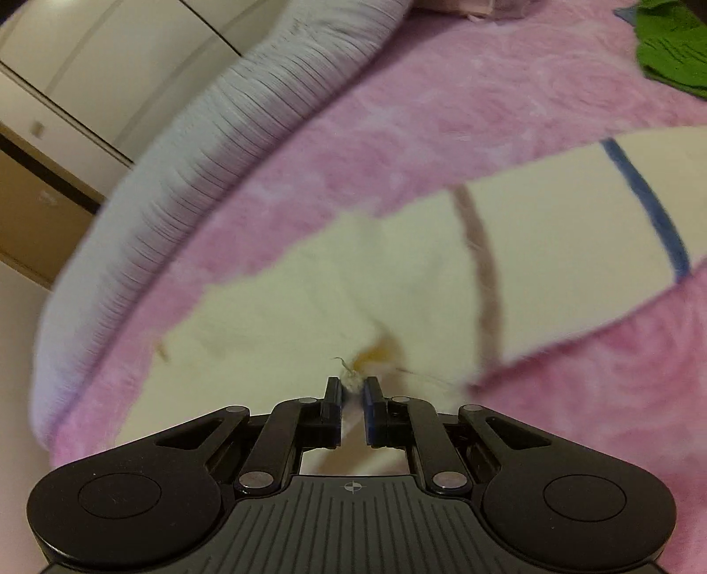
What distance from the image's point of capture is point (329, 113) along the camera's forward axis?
16.37 inches

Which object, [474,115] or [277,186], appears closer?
[474,115]

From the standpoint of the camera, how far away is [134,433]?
0.38 m

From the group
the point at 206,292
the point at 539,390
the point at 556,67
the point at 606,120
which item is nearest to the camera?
the point at 539,390

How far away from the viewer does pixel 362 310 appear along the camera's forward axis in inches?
9.57

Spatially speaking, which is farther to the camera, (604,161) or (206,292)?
(206,292)

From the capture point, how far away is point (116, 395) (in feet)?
1.55

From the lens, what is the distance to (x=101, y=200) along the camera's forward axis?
1.34 metres

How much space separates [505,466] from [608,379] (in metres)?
0.12

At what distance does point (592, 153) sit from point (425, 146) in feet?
0.52

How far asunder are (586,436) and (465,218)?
170 millimetres

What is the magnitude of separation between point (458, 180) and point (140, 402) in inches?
19.26

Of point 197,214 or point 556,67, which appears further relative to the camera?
point 197,214

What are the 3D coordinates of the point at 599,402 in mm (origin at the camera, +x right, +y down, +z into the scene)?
(127, 47, 132)

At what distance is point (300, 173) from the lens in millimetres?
385

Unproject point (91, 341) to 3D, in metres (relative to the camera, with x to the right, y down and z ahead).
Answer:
(-0.560, 0.066, 0.546)

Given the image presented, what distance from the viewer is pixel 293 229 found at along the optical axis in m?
0.34

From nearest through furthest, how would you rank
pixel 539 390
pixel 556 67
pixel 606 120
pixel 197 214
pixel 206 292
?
pixel 539 390, pixel 606 120, pixel 556 67, pixel 206 292, pixel 197 214

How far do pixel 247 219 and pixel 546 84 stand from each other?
1.293 feet

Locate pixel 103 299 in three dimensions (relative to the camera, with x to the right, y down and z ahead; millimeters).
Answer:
(-482, -23, 507)

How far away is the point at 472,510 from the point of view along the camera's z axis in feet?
0.17

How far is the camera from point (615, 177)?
0.541 feet

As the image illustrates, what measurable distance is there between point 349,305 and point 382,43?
423 mm
